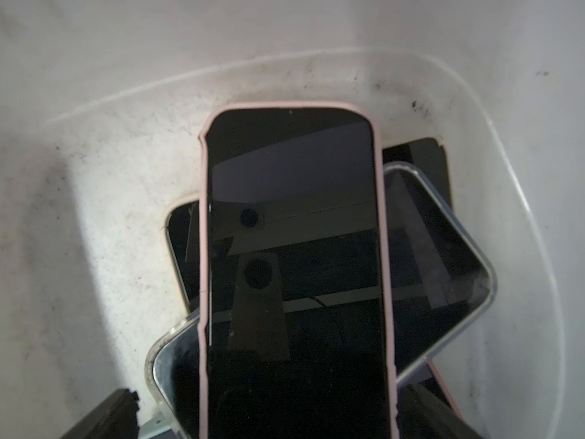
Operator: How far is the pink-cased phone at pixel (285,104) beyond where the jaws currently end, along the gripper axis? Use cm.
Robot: ~7.9 cm.
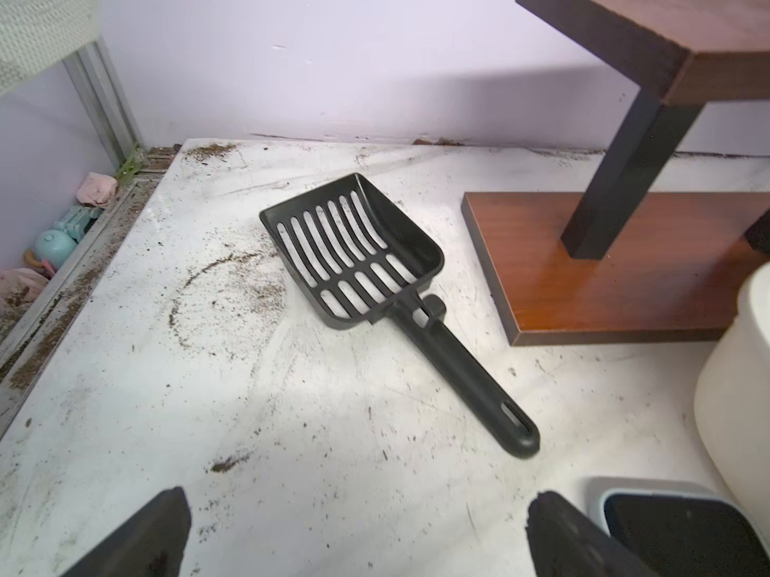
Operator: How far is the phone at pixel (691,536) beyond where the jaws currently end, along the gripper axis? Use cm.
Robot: ~4.1 cm.
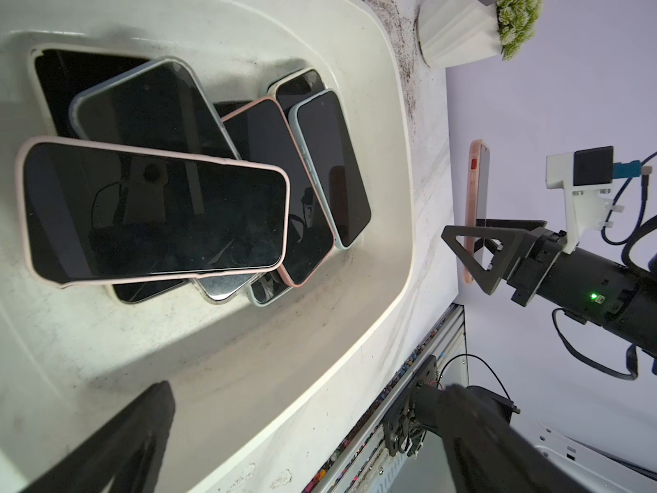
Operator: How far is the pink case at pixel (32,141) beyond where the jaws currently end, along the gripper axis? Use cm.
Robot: ~8.5 cm.
